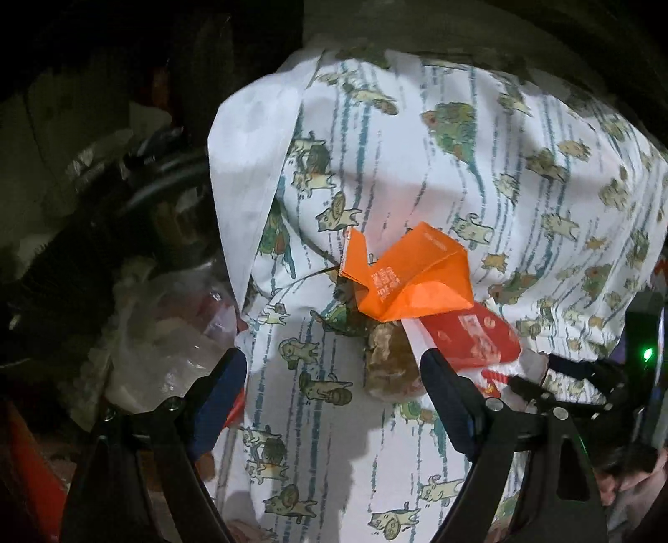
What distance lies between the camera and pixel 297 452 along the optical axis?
8.33 inches

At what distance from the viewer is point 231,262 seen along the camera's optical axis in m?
0.26

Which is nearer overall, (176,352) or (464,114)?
(464,114)

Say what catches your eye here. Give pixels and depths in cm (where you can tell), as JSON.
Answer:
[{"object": "clear plastic bag", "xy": [167, 355]}, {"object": "red wrapper", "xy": [472, 334], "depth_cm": 18.8}, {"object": "cartoon-print cloth", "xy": [480, 175], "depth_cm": 23.2}, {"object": "orange paper bag", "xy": [413, 275]}]

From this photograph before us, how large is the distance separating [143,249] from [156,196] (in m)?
0.16

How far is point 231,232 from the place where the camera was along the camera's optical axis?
227mm

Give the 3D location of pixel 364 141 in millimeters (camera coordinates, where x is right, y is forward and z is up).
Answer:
(27, 202, 123)

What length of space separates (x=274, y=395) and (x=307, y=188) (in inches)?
8.08

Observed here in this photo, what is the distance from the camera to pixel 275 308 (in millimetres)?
266

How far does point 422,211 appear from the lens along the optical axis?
24.2cm

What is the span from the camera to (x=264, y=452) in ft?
0.67

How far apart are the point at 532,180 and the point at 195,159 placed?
353mm

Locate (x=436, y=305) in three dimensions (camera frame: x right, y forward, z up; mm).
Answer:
(84, 197, -20)

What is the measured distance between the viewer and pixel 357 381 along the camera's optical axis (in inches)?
10.24

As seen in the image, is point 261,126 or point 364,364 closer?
point 261,126

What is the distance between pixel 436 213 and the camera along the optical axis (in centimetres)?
24.2

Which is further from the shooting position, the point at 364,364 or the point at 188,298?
the point at 188,298

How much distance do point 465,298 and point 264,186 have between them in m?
0.20
